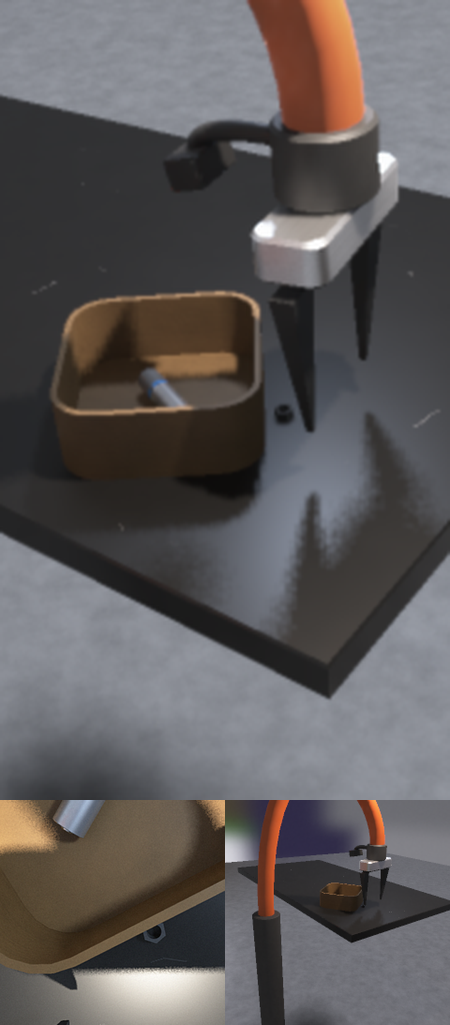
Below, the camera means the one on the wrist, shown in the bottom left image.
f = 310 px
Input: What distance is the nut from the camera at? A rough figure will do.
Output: around 189 mm
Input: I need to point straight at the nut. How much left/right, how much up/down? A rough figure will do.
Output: right: 2 mm, up: 42 mm
